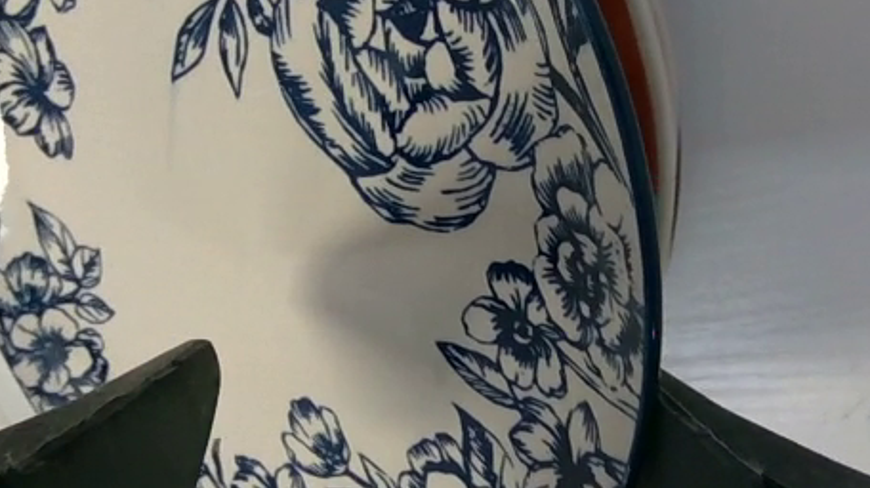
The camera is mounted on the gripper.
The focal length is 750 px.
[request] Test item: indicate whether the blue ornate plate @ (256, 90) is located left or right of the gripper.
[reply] Left
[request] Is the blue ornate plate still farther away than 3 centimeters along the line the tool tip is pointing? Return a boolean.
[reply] True
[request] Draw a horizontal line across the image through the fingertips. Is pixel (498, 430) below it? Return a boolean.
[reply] True
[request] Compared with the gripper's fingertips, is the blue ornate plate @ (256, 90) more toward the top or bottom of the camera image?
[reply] Top
